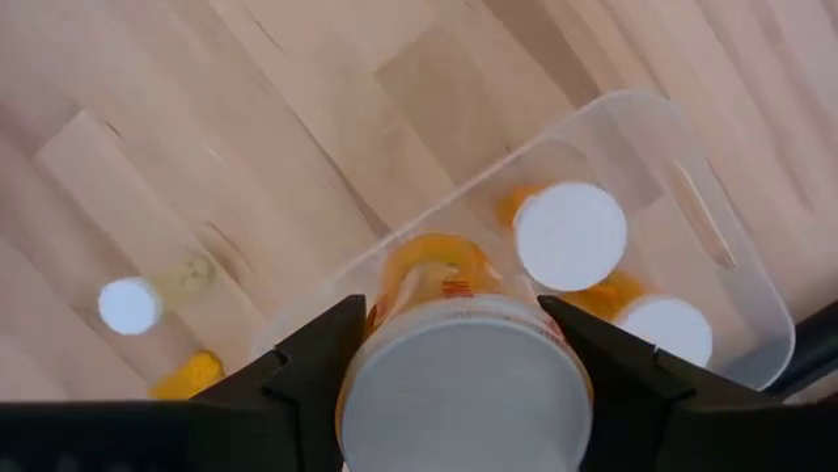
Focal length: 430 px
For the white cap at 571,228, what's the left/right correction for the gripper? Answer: Right by 52 millimetres.
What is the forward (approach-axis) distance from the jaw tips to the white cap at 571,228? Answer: 68 millimetres.
